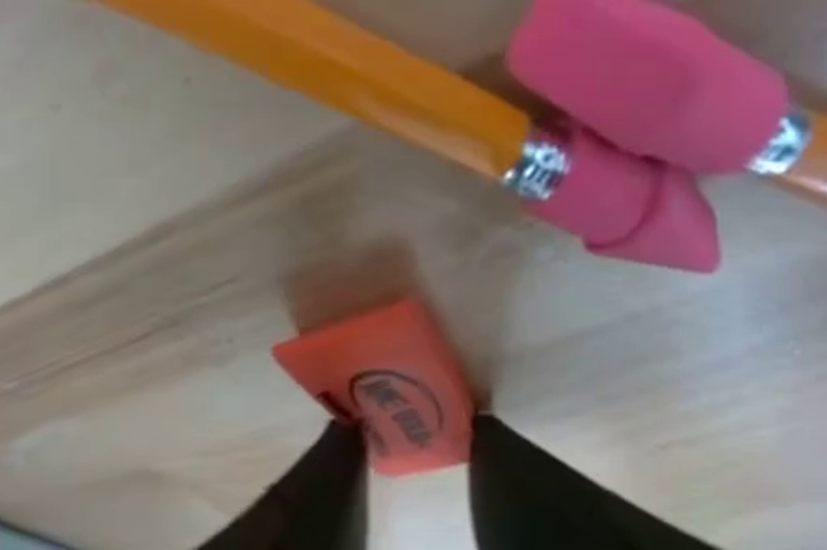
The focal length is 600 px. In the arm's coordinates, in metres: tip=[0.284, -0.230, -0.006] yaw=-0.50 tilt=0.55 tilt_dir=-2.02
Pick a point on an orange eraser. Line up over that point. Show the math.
Orange eraser: pixel (378, 389)
Where the gripper would land: (419, 443)
Offset right in the image ≈ -0.008 m
Offset up in the image ≈ 0.022 m
Image right, in the arm's axes = (cos(yaw), sin(yaw)) = (cos(-0.50), sin(-0.50)) = (0.878, -0.479)
Image up, in the arm's axes = (-sin(yaw), cos(yaw)) = (0.479, 0.878)
Move = offset right × image right + offset up × image up = -0.008 × (0.878, -0.479) + 0.022 × (0.479, 0.878) = (0.004, 0.023) m
New position = tip + move = (0.284, -0.230) + (0.004, 0.023) = (0.288, -0.207) m
Distance to move = √(0.004² + 0.023²) = 0.023 m
Lined up to begin with (within 0.02 m)? 0.023 ≥ 0.02, so no
